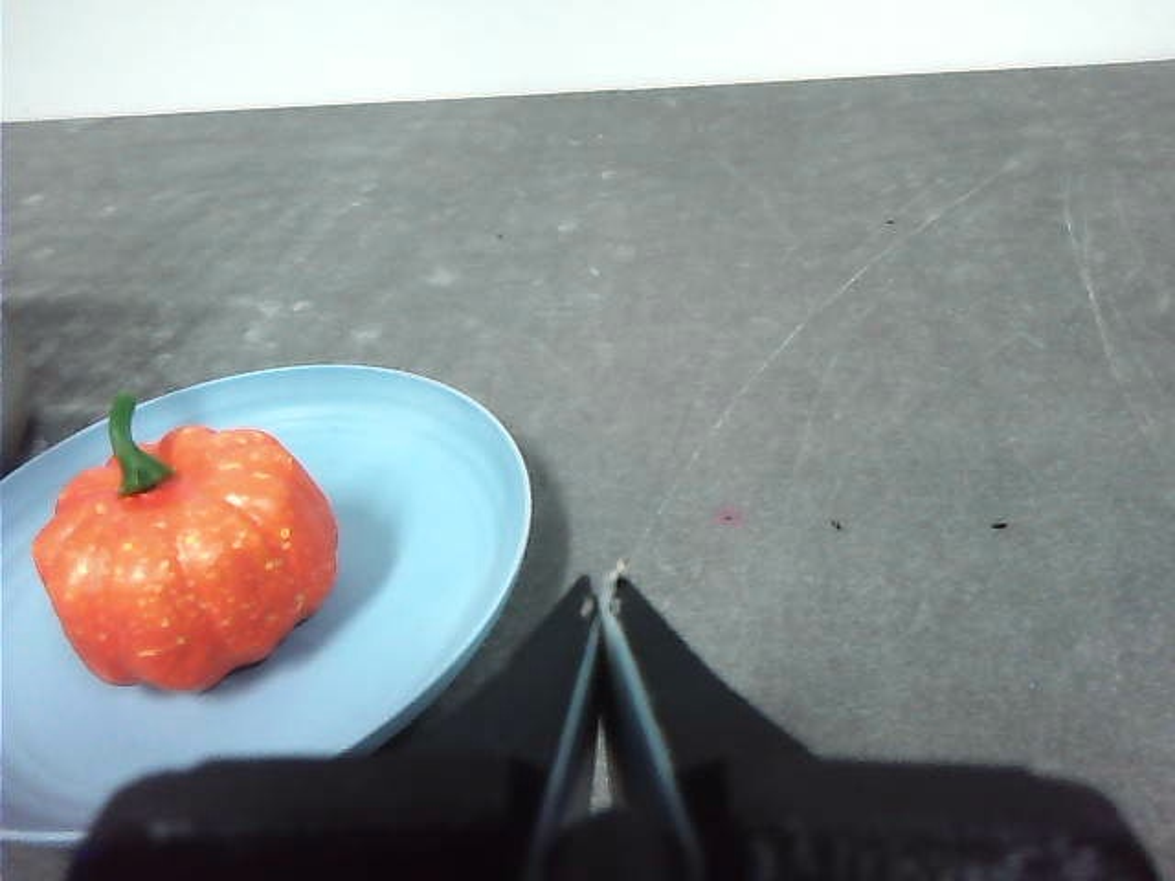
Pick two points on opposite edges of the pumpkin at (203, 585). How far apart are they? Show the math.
Real span ≈ 5.7 cm
Opposite edges: (158, 487), (242, 667)
Span in pixels = √((242 − 158)² + (667 − 487)²) = 199 px
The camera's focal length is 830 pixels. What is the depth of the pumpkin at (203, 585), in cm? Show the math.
Distance = focal length × real span / span in pixels = 830 × 5.7 / 199 = 23.8 cm
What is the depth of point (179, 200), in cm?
58.6
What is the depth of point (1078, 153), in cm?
52.5
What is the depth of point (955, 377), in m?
0.349
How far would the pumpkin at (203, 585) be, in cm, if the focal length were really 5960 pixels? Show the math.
Distance = focal length × real span / span in pixels = 5960 × 5.7 / 199 = 170.7 cm
